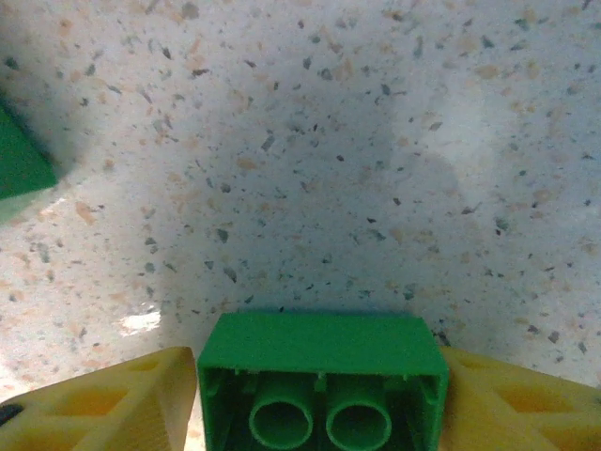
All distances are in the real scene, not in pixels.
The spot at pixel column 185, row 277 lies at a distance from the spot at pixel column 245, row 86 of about 0.05 m.
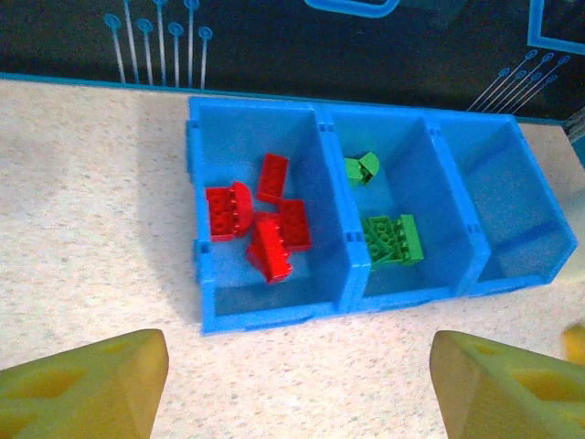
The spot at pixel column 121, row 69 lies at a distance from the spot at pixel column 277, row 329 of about 0.41 m.
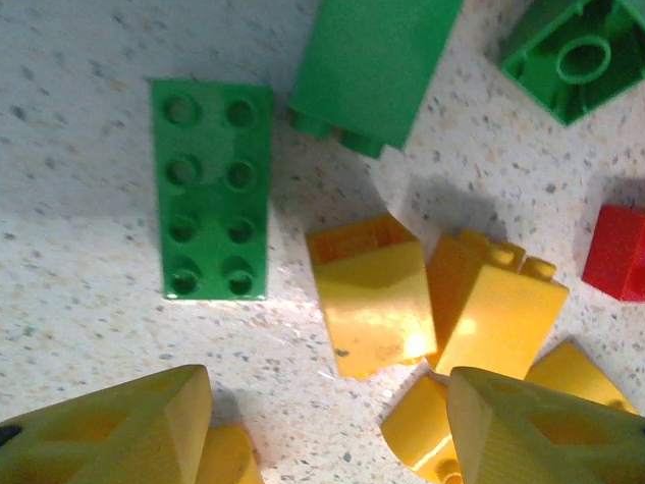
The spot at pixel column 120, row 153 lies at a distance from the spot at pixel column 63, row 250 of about 0.04 m.
